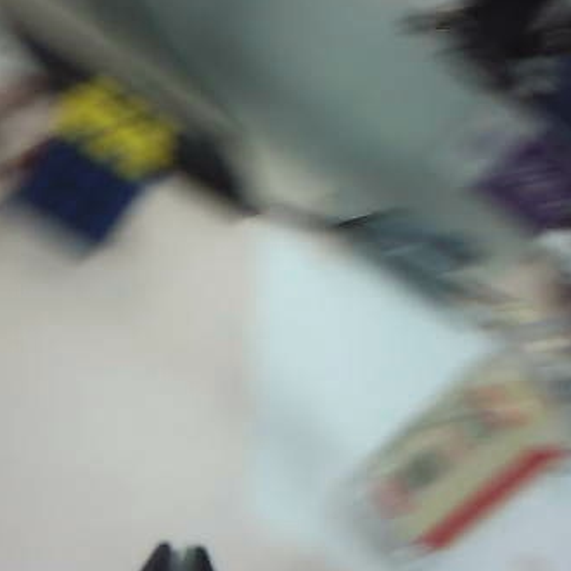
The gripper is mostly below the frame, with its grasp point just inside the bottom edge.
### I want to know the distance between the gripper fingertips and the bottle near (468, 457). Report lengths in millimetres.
303 mm

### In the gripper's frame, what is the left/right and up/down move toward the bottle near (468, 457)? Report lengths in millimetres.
106 mm to the right, 188 mm down

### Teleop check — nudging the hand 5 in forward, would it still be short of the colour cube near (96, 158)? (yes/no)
Yes

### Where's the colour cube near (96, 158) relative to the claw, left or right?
Left

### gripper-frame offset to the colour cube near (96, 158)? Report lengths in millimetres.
76 mm to the left, 77 mm down, 307 mm forward

